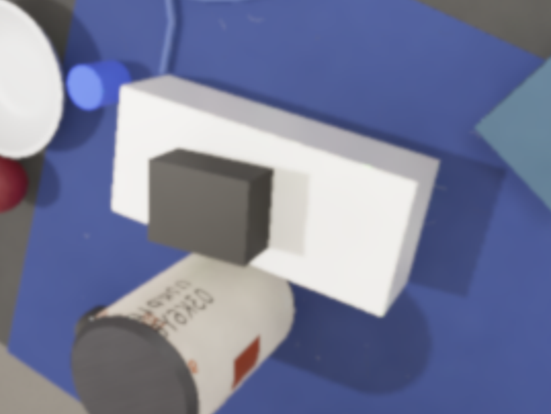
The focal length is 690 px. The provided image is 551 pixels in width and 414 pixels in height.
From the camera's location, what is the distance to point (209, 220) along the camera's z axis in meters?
0.33

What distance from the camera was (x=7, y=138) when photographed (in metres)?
0.45

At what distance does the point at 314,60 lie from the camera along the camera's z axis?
14.00 inches

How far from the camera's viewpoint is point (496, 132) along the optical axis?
0.886 feet

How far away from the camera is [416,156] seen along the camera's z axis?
1.114 feet

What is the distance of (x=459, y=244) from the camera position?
350 millimetres

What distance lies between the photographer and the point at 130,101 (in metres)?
0.36
